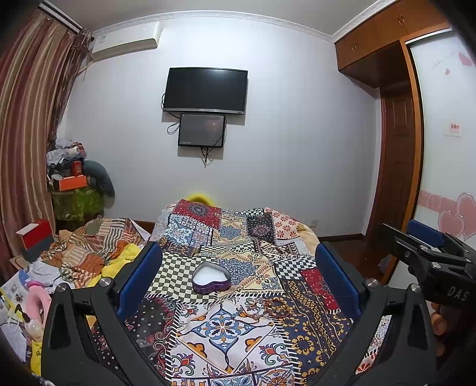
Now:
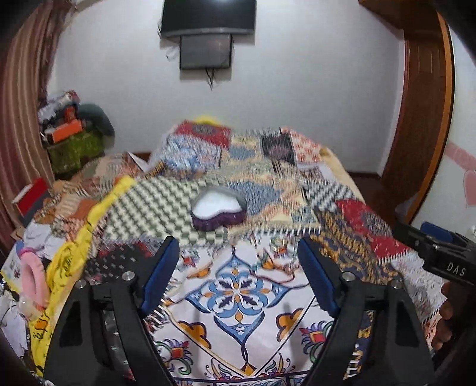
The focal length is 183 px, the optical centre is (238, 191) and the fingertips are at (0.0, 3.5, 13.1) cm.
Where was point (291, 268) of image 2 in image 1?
[257, 316]
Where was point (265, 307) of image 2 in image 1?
[239, 335]
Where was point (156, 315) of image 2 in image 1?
[170, 341]
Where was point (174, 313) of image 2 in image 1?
[183, 339]
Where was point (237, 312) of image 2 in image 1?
[222, 337]
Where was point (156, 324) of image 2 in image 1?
[171, 346]
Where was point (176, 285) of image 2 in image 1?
[183, 325]
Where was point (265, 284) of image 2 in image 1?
[240, 324]
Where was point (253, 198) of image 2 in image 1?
[236, 272]
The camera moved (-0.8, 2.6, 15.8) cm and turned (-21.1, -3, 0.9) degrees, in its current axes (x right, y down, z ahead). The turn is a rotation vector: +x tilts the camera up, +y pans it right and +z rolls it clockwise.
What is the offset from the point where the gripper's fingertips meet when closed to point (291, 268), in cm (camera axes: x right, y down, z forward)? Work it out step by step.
Match in image 1: (257, 316)
Lens distortion: too large to triangulate
Estimated depth: about 21.2 cm
Right of the camera: about 6.8 cm
Down from the camera: about 9.9 cm
Offset = (right, down, depth) - fingertips = (6.8, 9.9, 21.2) - (0.0, 3.5, 13.1) = (6.8, 6.4, 8.1) cm
Is that point where the fingertips would close? no
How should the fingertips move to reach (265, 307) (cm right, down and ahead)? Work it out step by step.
Match in image 1: (239, 335)
Lens distortion: too large to triangulate
Estimated depth: about 15.7 cm
Right of the camera: about 2.7 cm
Down from the camera: about 11.7 cm
Offset = (right, down, depth) - fingertips = (2.7, 11.7, 15.7) - (0.0, 3.5, 13.1) = (2.7, 8.2, 2.6) cm
Is that point where the fingertips would close? no
